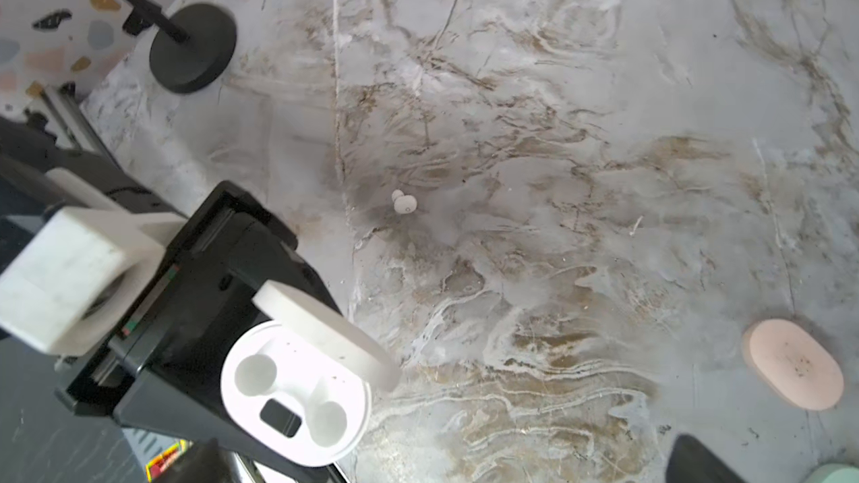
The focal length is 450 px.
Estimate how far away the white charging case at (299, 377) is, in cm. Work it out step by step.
True span ≈ 5.8 cm
Edges: (239, 338), (367, 421)
Span in the image = √((367 − 239)² + (421 − 338)²) = 153 px
Depth = focal length × true span ÷ span in the image = 450 × 5.8 ÷ 153 = 17.1 cm
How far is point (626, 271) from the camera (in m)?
0.370
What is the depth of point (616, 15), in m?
0.439
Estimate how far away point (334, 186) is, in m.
0.460
